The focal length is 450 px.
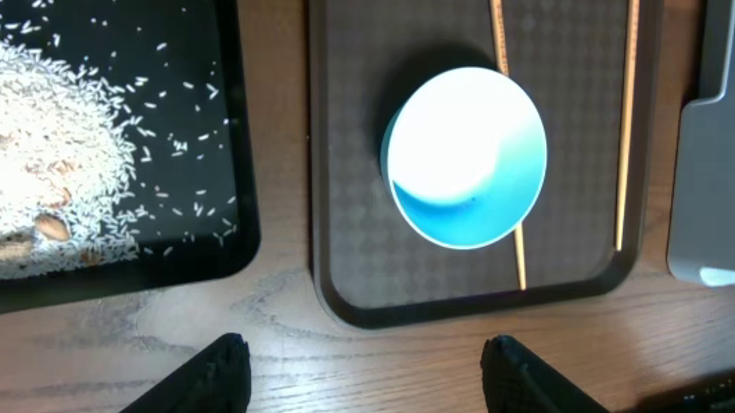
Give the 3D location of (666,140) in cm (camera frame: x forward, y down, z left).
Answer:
(41.9, -6.2, -28.0)

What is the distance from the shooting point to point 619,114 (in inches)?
15.54

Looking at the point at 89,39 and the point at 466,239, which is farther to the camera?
the point at 466,239

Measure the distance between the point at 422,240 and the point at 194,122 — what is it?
18.3 cm

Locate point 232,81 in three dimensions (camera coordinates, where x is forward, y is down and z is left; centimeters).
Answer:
(28.2, -7.9, 8.5)

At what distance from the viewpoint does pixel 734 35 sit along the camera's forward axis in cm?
37.4

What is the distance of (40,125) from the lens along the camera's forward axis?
24.9cm

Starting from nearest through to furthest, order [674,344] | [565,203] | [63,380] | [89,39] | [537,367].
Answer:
[537,367] < [89,39] < [63,380] < [565,203] < [674,344]

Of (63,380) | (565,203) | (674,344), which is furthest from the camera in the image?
(674,344)

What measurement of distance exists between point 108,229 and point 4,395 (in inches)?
4.72

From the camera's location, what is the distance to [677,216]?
42.8 cm

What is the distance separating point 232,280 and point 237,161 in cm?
8.2

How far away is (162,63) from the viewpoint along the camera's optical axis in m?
0.273

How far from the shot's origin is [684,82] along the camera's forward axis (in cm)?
41.7

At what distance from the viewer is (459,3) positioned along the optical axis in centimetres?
33.2

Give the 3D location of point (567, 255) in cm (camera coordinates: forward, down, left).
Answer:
(39.8, 4.3, -17.7)

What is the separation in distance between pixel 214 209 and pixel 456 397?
10.00 inches

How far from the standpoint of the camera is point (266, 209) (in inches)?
12.18

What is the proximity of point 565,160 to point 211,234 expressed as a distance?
29.0 centimetres

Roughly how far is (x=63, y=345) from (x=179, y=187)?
12.3 centimetres

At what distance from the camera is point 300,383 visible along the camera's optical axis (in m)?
0.336

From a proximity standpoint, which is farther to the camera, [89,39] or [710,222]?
[710,222]

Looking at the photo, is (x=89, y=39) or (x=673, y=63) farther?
(x=673, y=63)
